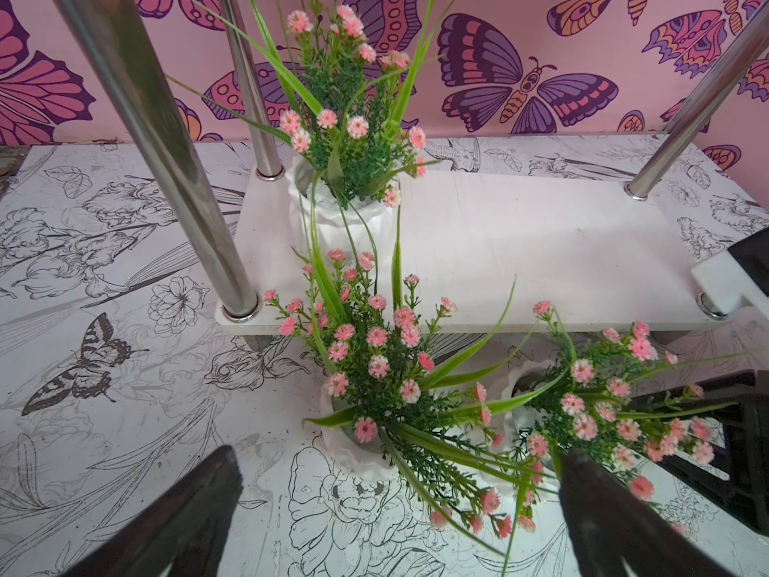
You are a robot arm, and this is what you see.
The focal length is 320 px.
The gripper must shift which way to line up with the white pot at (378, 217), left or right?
Left.

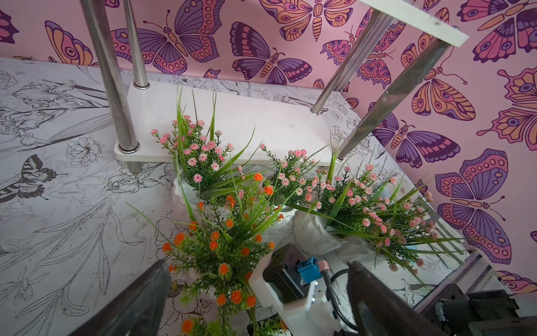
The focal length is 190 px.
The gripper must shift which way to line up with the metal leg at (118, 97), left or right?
Left.

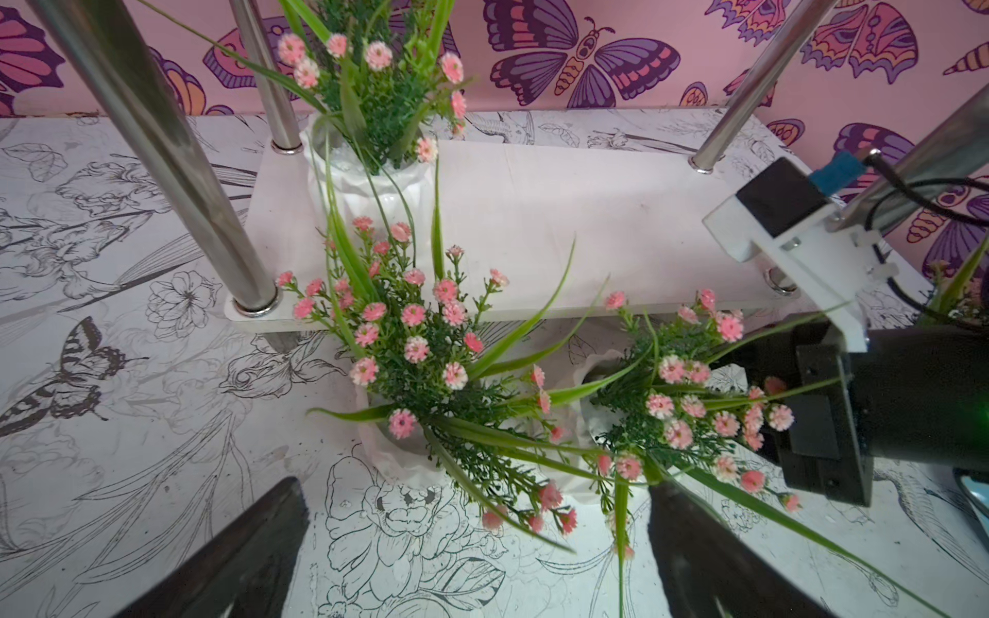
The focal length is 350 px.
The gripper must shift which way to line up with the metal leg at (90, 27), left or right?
Left.

